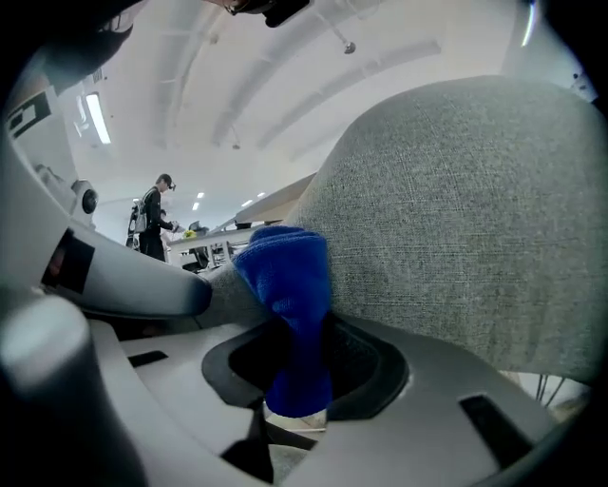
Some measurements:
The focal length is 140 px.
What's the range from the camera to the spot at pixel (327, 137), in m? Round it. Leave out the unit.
4.16
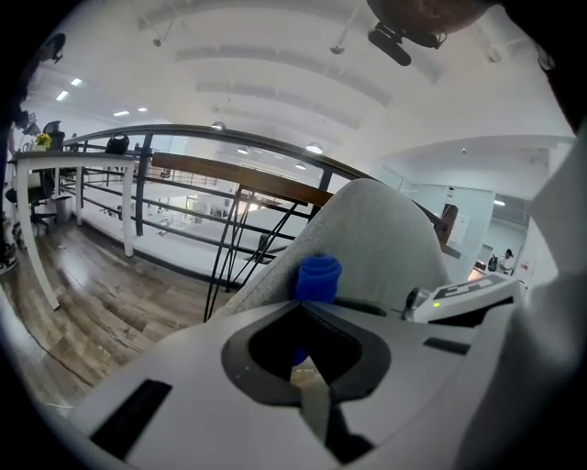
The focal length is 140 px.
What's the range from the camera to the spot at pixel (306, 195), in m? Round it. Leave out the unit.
0.23
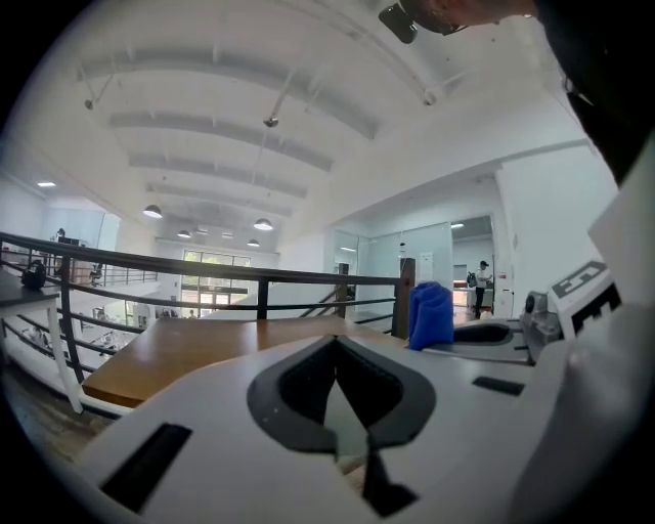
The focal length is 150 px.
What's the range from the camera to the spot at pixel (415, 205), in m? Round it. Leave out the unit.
3.61
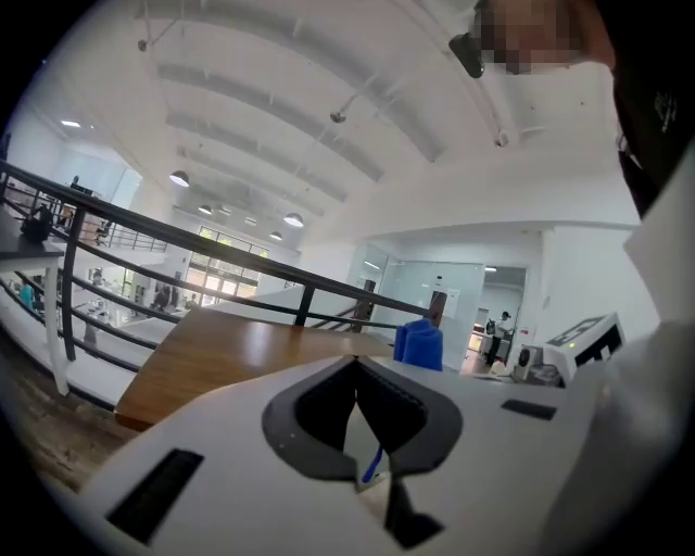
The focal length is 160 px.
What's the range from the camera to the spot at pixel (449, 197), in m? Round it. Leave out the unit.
2.03
